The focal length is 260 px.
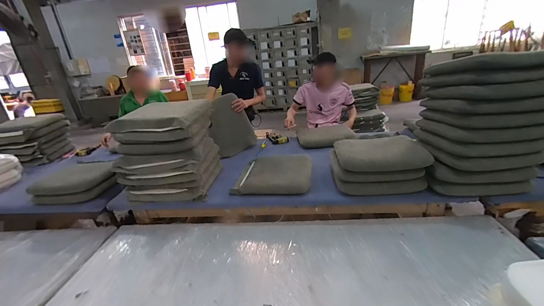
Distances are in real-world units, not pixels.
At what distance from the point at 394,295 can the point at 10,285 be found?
5.488 ft

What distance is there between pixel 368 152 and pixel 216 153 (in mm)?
938

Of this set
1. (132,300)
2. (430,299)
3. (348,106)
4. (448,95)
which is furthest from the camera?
(348,106)

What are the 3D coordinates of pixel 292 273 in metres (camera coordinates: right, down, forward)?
(0.089, 0.510, 1.087)

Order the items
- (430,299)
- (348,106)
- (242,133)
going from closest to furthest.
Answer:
1. (430,299)
2. (242,133)
3. (348,106)

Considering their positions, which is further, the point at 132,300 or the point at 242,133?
the point at 242,133

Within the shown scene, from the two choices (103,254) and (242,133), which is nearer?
(103,254)

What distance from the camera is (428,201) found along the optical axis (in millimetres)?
1320

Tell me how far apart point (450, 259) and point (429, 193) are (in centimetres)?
33.4

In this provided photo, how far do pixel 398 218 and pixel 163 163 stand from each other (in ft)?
4.151

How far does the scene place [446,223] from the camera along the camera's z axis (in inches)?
50.41

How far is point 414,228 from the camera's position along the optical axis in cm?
125.0

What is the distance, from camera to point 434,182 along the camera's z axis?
127.8cm

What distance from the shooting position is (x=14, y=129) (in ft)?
6.839

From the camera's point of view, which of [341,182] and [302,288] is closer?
[302,288]

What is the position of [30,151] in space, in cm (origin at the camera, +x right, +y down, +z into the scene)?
(-203.5, -1.4, 216.2)

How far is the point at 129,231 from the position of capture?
1457 millimetres

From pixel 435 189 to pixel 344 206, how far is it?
0.453m

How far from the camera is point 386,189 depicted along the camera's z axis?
134.8 cm

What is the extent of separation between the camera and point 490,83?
3.791 feet

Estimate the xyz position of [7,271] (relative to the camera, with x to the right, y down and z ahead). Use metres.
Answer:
(-1.292, 0.578, 1.253)

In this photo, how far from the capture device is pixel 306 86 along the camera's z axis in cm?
242.7

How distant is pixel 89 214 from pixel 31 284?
1.556 ft
